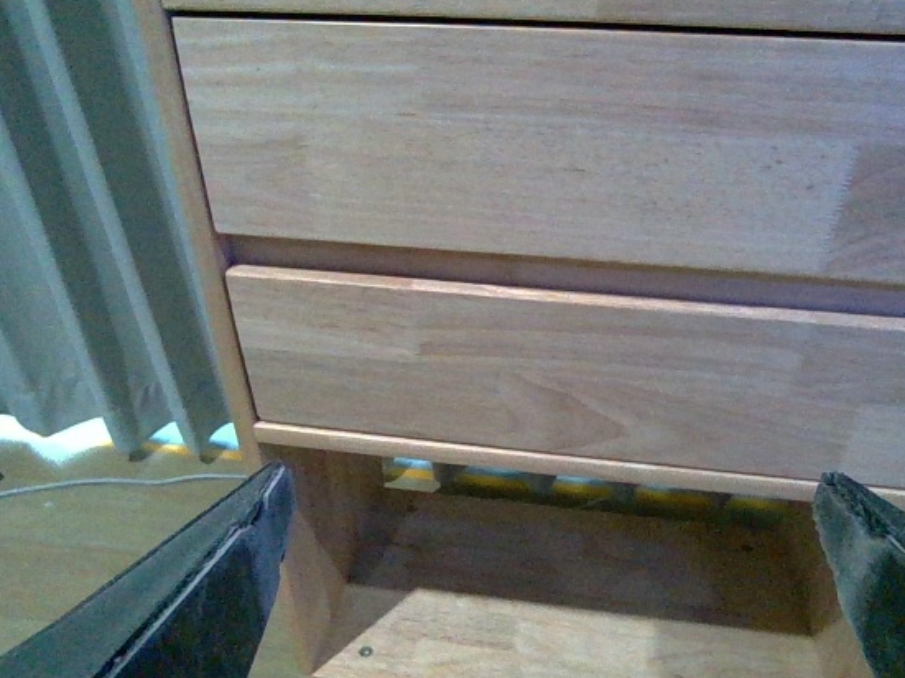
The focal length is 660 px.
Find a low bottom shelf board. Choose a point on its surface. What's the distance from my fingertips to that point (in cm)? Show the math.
Where the fingertips would meet: pixel (551, 491), depth ≈ 10.2 cm
Low bottom shelf board: pixel (650, 624), depth ≈ 74.5 cm
Ahead = object depth - fingertip depth = 74.5 - 10.2 = 64.3 cm
Right of the fingertips ≈ 16.9 cm
Down from the fingertips ≈ 28.8 cm
Total distance = sqrt(ahead^2 + right^2 + down^2) = sqrt(64.3^2 + 16.9^2 + 28.8^2) = 72.5 cm
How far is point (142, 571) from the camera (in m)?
0.07
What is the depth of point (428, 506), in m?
0.91
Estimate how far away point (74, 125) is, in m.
0.81
